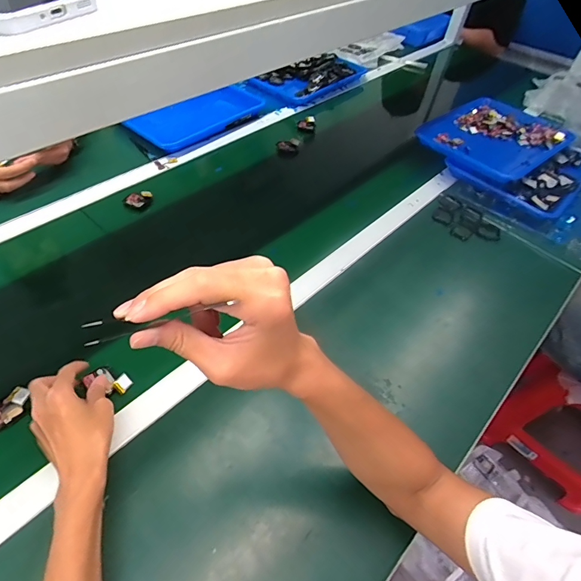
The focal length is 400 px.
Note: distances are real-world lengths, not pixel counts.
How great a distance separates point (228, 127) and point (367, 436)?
0.845 metres

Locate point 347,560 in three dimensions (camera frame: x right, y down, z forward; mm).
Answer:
(58, 279, 435)

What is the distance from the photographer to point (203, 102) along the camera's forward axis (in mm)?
1034

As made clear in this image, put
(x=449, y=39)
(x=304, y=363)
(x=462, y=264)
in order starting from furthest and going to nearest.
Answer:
(x=449, y=39) > (x=462, y=264) > (x=304, y=363)

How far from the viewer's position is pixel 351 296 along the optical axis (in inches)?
25.44

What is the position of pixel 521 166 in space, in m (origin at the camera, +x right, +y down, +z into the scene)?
(0.491, -0.266, 0.867)

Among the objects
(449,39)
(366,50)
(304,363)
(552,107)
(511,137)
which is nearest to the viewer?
(304,363)

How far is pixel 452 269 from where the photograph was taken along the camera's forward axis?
30.34 inches

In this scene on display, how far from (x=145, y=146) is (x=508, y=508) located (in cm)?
87.8

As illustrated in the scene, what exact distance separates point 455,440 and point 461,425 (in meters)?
0.023

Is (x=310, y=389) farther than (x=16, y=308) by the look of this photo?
No

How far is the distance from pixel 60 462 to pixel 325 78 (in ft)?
3.573

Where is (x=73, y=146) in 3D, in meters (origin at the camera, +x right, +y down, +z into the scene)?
(-0.466, -0.308, 0.816)

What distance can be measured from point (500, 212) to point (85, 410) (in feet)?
2.670

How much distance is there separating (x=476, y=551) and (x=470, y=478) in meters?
0.751

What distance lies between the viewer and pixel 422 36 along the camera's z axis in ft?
4.548

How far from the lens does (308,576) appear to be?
0.426 meters

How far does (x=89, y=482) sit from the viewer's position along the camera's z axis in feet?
1.263

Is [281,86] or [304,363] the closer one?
[304,363]

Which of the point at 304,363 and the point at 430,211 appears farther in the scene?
the point at 430,211

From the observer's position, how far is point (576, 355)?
34.87 inches

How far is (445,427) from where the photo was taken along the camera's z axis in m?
0.577

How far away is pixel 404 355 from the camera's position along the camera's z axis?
611mm
